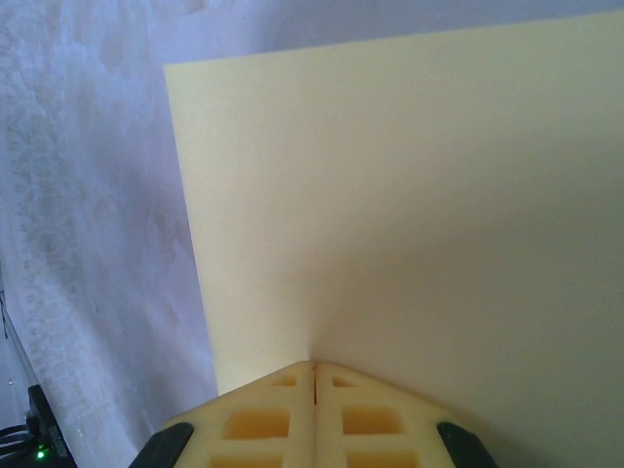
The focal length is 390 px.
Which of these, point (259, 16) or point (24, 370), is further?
point (24, 370)

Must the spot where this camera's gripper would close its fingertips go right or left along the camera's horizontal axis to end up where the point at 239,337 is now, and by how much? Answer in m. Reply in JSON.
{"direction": "left", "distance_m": 0.023}

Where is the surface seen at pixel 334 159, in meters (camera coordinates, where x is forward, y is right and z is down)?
(0.080, 0.005, -0.016)

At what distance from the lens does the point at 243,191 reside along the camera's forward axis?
0.334 ft

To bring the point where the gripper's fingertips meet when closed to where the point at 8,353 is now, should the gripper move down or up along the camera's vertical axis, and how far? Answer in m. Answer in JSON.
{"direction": "down", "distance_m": 0.139}

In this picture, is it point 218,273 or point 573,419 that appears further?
point 218,273

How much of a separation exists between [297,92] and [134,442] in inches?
8.56

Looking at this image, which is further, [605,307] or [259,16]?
[259,16]

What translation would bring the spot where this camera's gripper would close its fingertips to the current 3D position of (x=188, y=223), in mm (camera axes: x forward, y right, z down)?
(39, -43, -40)

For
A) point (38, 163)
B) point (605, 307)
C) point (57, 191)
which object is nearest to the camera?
point (605, 307)

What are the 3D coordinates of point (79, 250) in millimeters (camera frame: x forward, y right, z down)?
(234, -143, 7)

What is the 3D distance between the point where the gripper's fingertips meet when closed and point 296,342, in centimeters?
1.1

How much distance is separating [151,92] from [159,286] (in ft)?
0.248

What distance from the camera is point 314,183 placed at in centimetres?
8.5

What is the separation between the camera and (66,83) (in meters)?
0.206

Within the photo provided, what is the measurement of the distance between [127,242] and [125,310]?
0.038 m

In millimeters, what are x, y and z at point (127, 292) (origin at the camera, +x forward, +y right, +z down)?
(186, -90, 26)

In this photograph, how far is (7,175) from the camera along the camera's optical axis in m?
0.380

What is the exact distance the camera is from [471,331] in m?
0.067

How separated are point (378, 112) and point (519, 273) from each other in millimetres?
37

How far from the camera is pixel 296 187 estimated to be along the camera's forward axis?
89 mm

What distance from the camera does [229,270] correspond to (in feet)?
0.372

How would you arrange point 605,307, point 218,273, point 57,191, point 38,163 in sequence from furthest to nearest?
point 38,163 → point 57,191 → point 218,273 → point 605,307

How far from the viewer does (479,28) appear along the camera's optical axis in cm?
5.9

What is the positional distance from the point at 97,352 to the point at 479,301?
24.4 centimetres

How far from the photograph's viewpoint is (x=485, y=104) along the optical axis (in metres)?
0.060

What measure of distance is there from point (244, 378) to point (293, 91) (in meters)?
0.085
